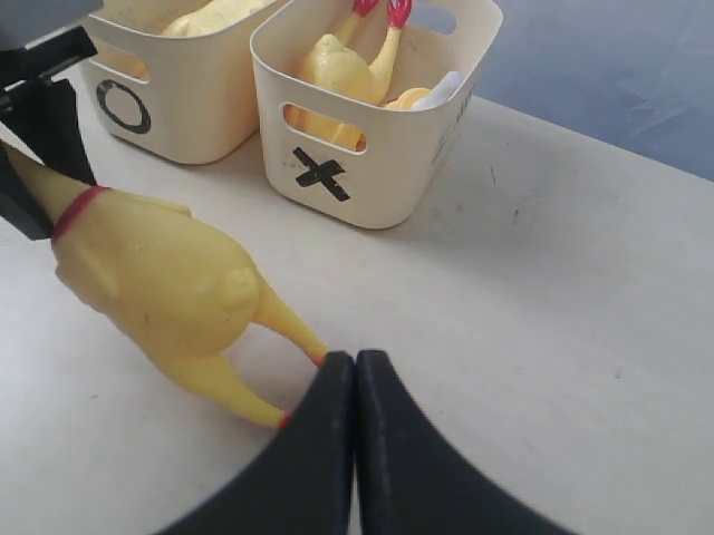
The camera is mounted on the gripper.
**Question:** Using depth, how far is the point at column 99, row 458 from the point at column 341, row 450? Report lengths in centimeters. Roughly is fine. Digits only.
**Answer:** 34

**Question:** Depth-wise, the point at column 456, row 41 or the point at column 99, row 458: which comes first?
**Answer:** point at column 99, row 458

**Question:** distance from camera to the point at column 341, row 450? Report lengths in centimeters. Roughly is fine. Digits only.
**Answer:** 8

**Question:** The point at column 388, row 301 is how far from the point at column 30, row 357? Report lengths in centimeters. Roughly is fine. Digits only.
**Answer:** 27

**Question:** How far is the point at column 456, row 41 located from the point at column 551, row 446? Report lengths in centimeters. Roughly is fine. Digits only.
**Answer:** 42

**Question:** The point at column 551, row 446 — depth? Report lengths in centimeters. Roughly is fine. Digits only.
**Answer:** 40

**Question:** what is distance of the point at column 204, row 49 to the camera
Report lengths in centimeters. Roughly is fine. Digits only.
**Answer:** 46

